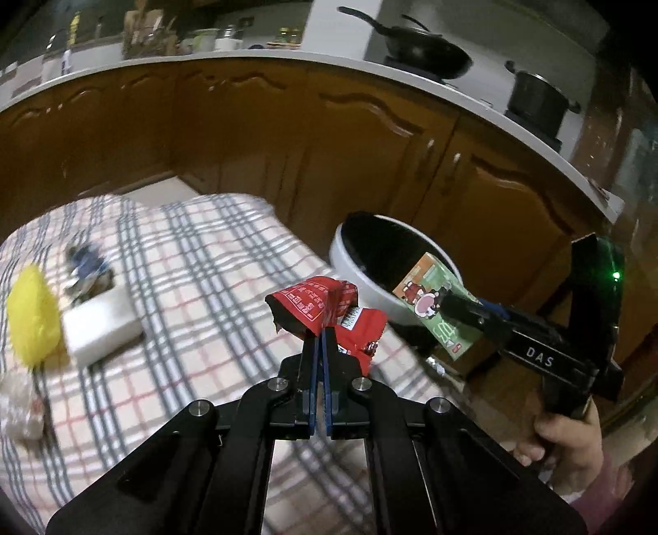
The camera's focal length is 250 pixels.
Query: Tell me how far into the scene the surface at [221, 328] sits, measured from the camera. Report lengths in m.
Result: Depth: 0.225 meters.
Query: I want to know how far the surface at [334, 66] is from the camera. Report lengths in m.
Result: Depth: 0.531 meters.
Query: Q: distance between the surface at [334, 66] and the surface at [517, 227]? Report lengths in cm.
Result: I get 63.6 centimeters.
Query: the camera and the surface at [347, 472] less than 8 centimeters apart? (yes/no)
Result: no
